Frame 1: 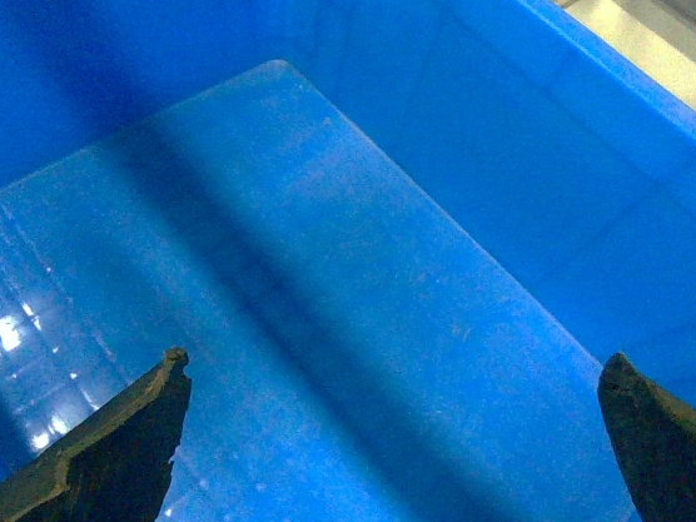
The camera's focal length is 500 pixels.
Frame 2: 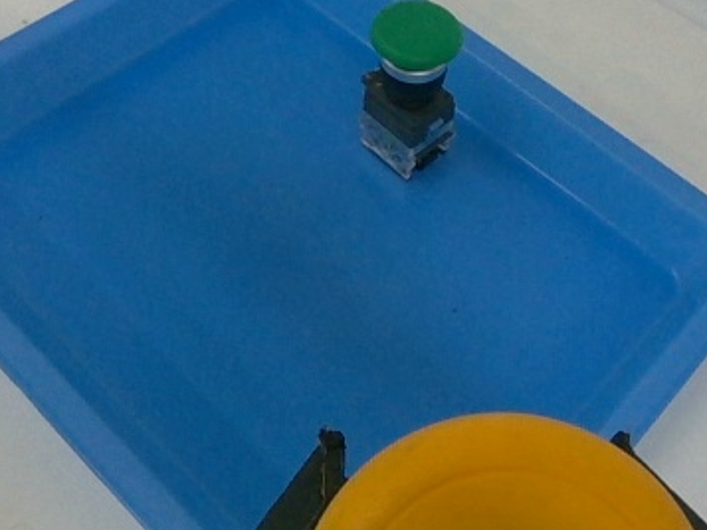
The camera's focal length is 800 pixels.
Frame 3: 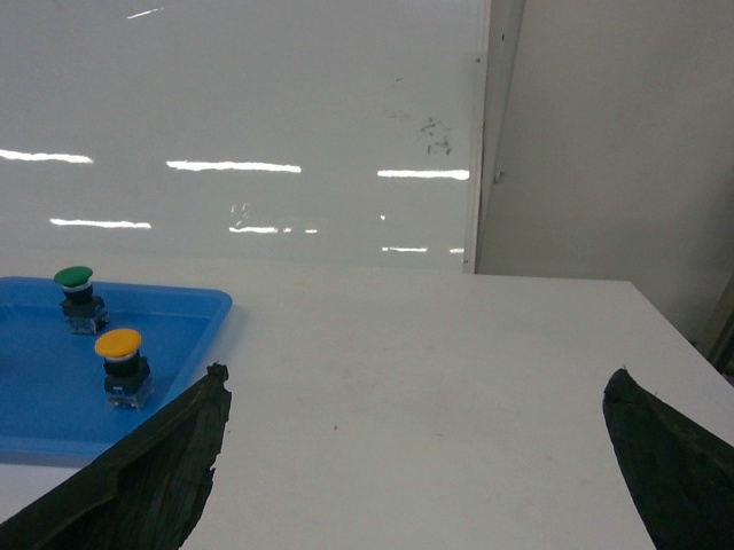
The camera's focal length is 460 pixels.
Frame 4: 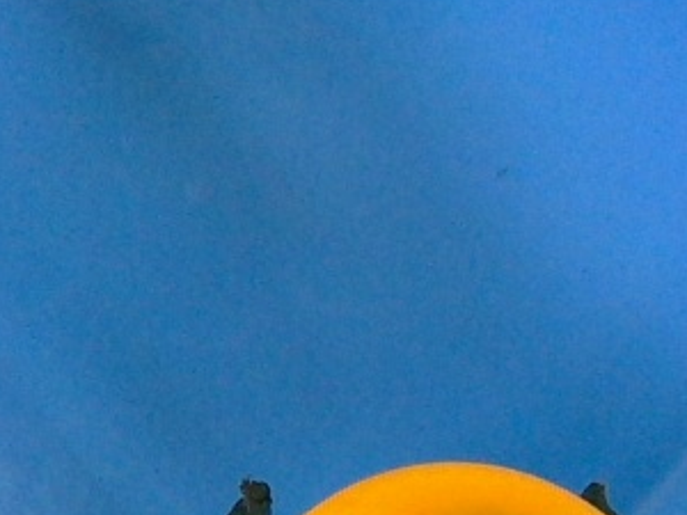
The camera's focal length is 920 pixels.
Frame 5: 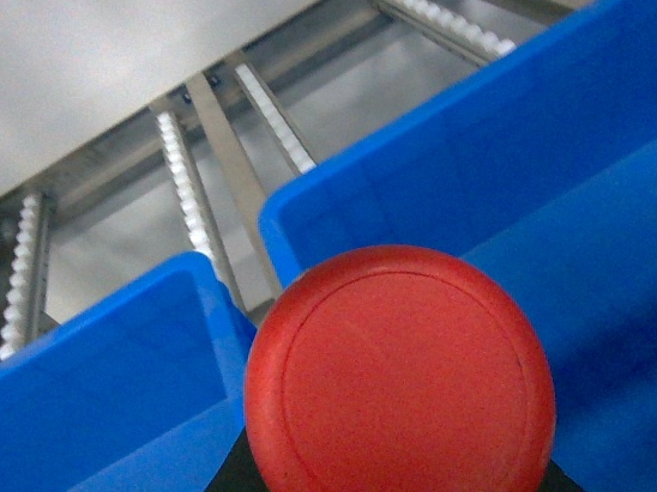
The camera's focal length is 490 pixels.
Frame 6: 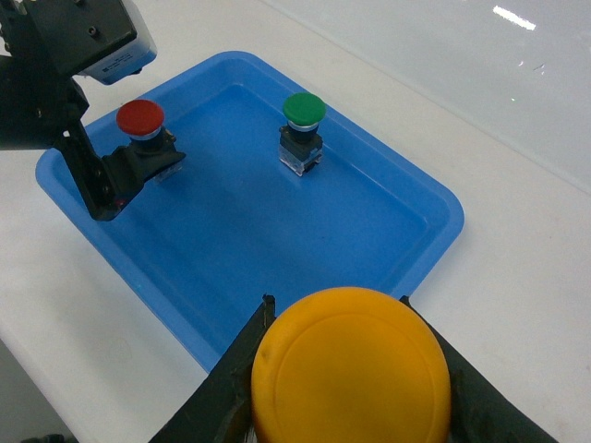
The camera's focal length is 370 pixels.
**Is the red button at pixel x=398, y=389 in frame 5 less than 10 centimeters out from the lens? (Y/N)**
Y.

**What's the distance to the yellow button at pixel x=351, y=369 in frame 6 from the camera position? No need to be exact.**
Looks like 7 centimeters.

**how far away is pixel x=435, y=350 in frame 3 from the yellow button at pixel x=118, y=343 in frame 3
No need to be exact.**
About 34 centimeters, straight-line.

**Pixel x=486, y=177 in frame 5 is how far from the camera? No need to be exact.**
Roughly 37 centimeters.

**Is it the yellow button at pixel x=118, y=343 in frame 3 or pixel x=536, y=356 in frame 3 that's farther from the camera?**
I think pixel x=536, y=356 in frame 3.

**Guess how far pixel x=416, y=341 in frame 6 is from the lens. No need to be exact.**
7 centimeters from the camera.

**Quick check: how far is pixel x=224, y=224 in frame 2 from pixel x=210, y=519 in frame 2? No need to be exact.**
About 13 centimeters, straight-line.

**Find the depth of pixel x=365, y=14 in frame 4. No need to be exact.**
Somewhere near 20 centimeters.

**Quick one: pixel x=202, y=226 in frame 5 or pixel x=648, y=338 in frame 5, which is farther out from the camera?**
Pixel x=202, y=226 in frame 5 is the farther one.

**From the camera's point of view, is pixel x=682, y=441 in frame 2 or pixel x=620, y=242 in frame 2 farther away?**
That's pixel x=620, y=242 in frame 2.

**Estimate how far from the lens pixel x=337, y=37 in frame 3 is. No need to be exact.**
It's 69 centimeters away.

